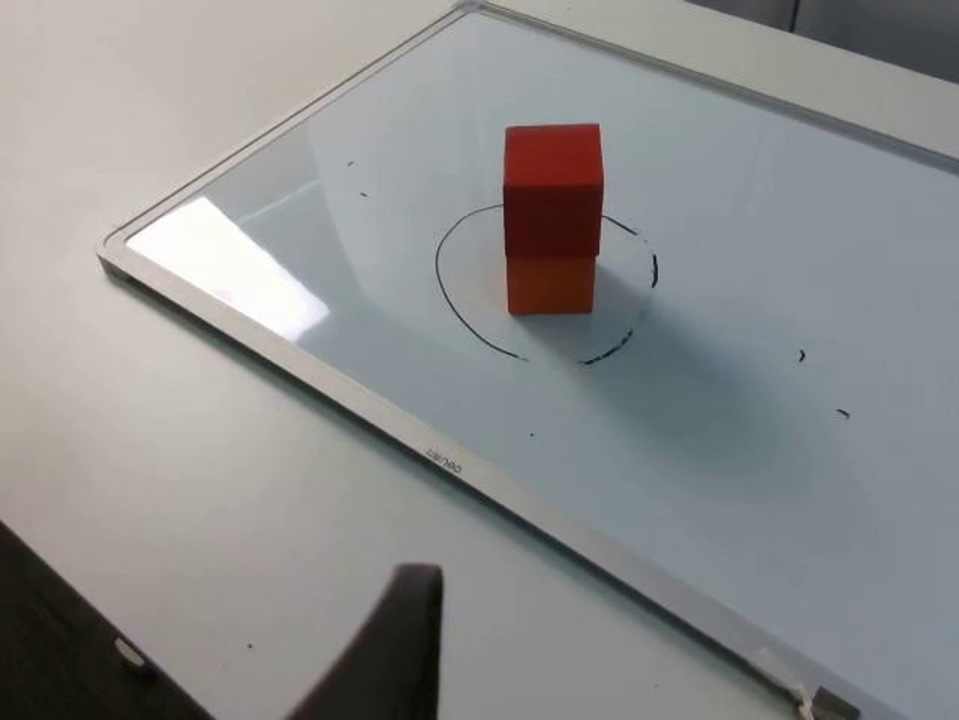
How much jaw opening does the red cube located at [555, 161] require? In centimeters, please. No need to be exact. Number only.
5
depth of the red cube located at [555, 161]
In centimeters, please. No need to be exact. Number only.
46
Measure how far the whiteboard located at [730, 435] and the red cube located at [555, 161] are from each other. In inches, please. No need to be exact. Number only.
6
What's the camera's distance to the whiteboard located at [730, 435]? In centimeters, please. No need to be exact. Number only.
46
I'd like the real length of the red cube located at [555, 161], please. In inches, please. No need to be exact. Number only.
4
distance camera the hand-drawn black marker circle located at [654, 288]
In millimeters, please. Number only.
535
